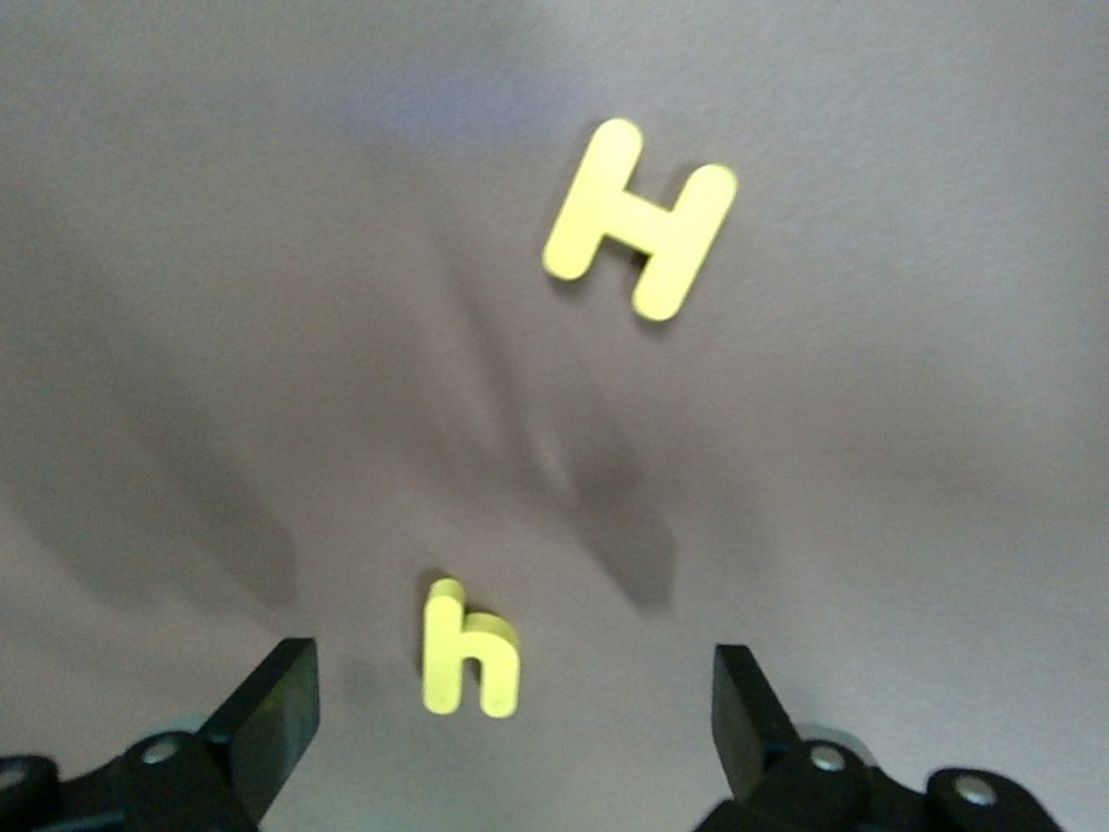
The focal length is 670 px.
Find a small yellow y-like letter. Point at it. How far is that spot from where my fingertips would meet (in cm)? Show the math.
Where the fingertips would meet: pixel (517, 677), depth ≈ 16.4 cm
Small yellow y-like letter: pixel (465, 650), depth ≈ 16.1 cm
Forward = object depth - fingertip depth = 16.1 - 16.4 = -0.3 cm
Right of the fingertips ≈ -1.2 cm
Down from the fingertips ≈ -0.8 cm
Total distance = √(forward² + right² + down²) = √((-0.3)² + (-1.2)² + (-0.8)²) = 1.5 cm
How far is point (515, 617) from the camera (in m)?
0.166
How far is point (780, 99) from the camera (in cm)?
12.8
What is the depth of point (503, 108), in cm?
13.1
